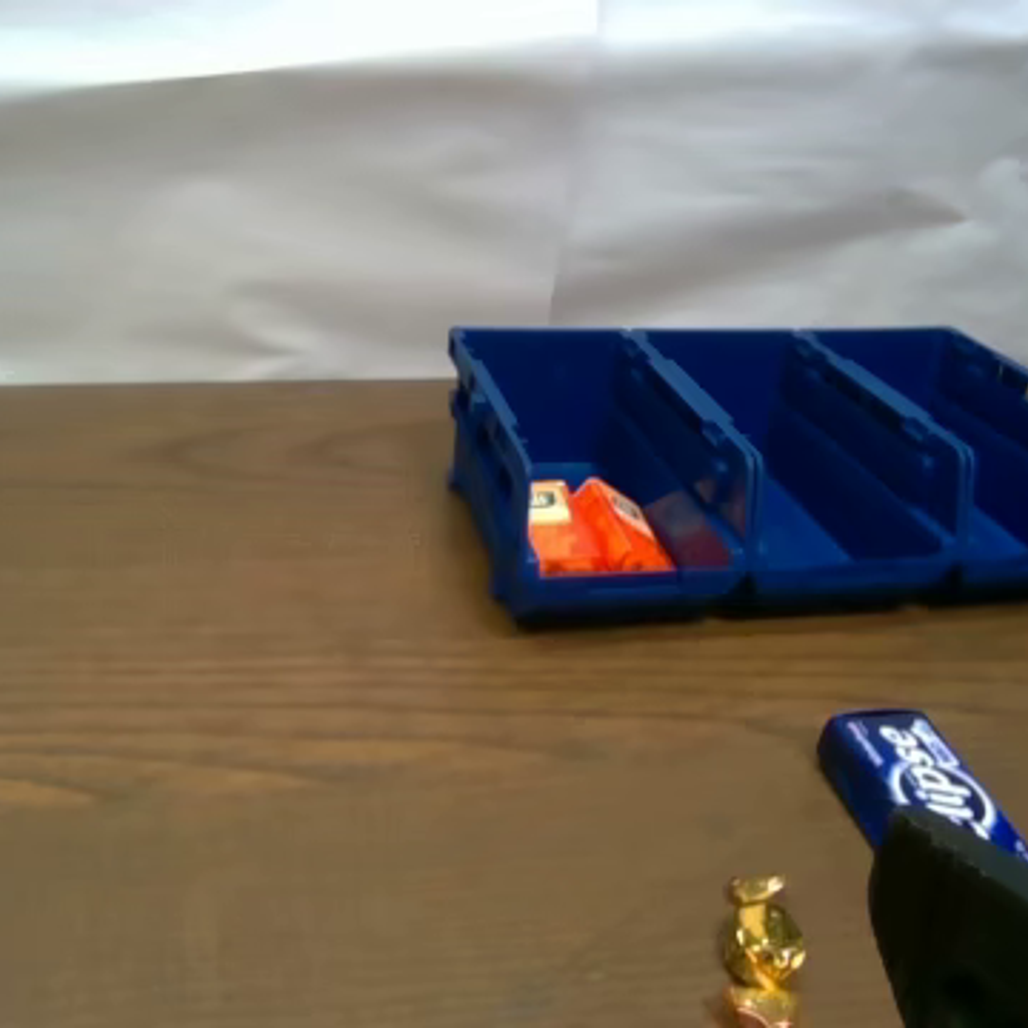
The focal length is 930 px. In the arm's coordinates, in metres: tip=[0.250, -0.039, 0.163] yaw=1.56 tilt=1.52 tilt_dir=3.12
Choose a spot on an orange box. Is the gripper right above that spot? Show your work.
Orange box: at (561, 538)
Where the gripper would land: below the picture
Offset right in the picture ≈ 0.060 m
Offset up in the picture ≈ 0.289 m
Picture right, in the arm's axes = (cos(yaw), sin(yaw)) = (cos(1.56), sin(1.56)) = (0.011, 1.000)
Picture up, in the arm's axes = (-sin(yaw), cos(yaw)) = (-1.000, 0.011)
Move = offset right * picture right + offset up * picture up = 0.060 * (0.011, 1.000) + 0.289 * (-1.000, 0.011) = (-0.288, 0.063) m
New position = tip + move = (0.250, -0.039) + (-0.288, 0.063) = (-0.038, 0.024) m
Length of the move = sqrt((-0.288)^2 + 0.063^2) = 0.295 m
Lined up (within 0.02 m)? 0.295 >= 0.02, so no
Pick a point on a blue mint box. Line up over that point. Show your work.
Blue mint box: at (892, 766)
Where the gripper would land: below the picture
Offset right in the picture ≈ 0.164 m
Offset up in the picture ≈ 0.173 m
Picture right, in the arm's axes = (cos(yaw), sin(yaw)) = (cos(1.56), sin(1.56)) = (0.011, 1.000)
Picture up, in the arm's axes = (-sin(yaw), cos(yaw)) = (-1.000, 0.011)
Move = offset right * picture right + offset up * picture up = 0.164 * (0.011, 1.000) + 0.173 * (-1.000, 0.011) = (-0.171, 0.166) m
New position = tip + move = (0.250, -0.039) + (-0.171, 0.166) = (0.079, 0.127) m
Length of the move = sqrt((-0.171)^2 + 0.166^2) = 0.238 m
Lined up already (within 0.02 m)? 0.238 >= 0.02, so no
